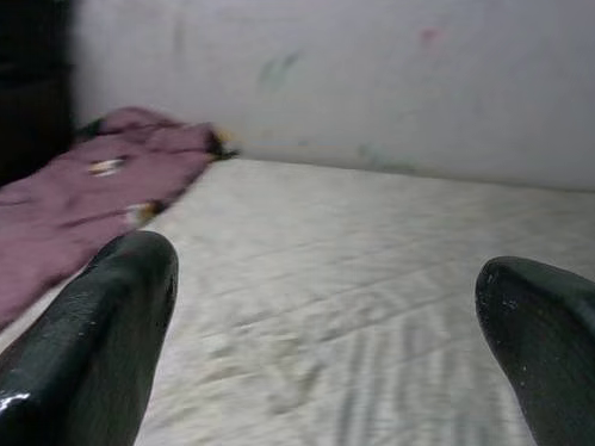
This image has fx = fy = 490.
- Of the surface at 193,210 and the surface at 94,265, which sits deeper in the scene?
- the surface at 193,210
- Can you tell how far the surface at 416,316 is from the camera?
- 76.8 centimeters
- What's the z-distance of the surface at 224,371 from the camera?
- 63.8 centimeters
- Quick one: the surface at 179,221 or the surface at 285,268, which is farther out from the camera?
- the surface at 179,221
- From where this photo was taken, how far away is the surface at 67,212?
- 101.0 centimeters
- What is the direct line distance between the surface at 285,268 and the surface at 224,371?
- 28.1 centimeters
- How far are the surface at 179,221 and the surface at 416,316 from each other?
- 55.4 centimeters
